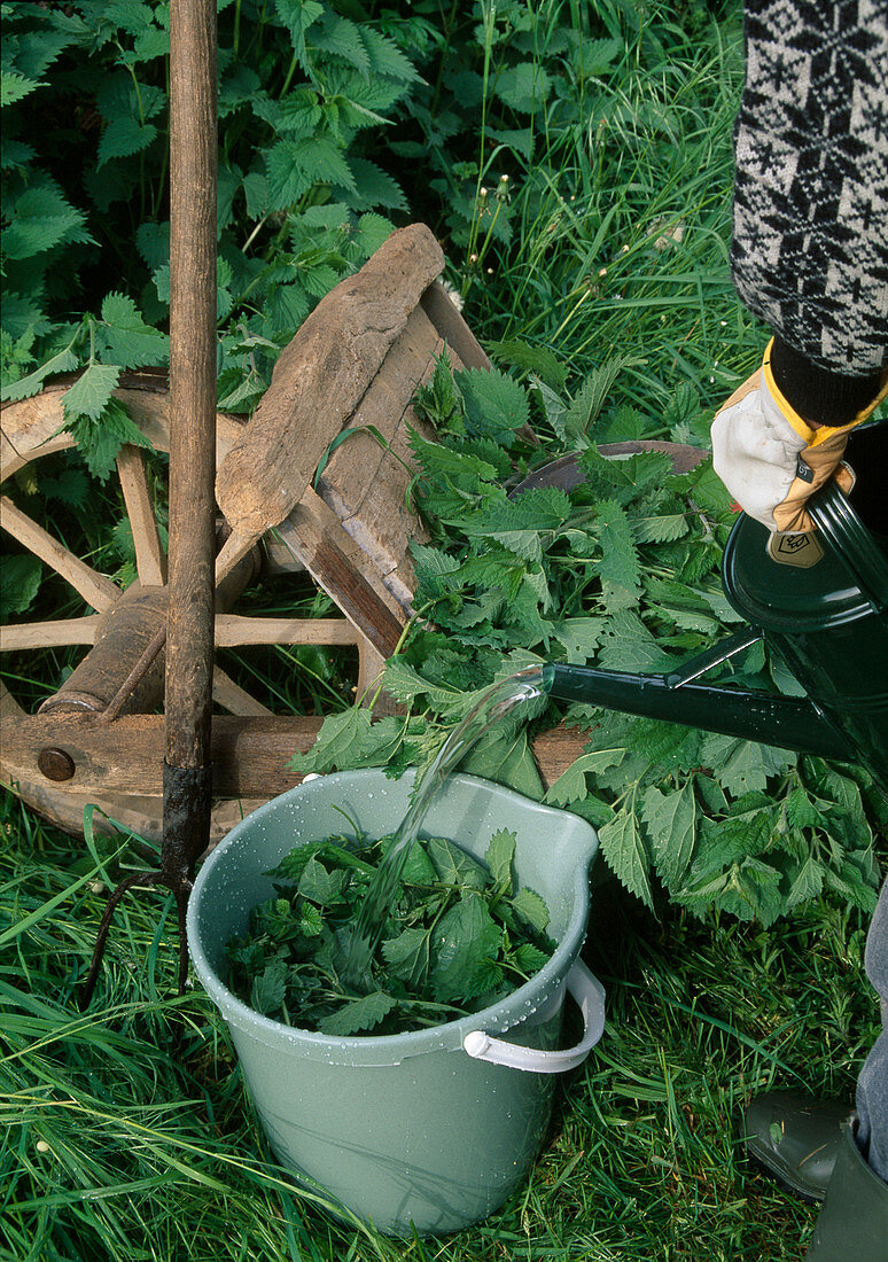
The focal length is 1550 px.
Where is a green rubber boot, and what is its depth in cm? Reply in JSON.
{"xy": [796, 1139], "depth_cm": 132.3}
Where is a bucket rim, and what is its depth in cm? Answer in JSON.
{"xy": [405, 1040], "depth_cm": 112.6}
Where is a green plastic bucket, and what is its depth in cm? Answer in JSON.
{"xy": [419, 1082], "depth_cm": 117.2}
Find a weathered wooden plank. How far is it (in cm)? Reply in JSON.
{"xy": [321, 380], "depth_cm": 135.9}
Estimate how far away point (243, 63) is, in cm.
169.7
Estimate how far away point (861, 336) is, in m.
0.891
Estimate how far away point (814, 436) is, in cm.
95.0
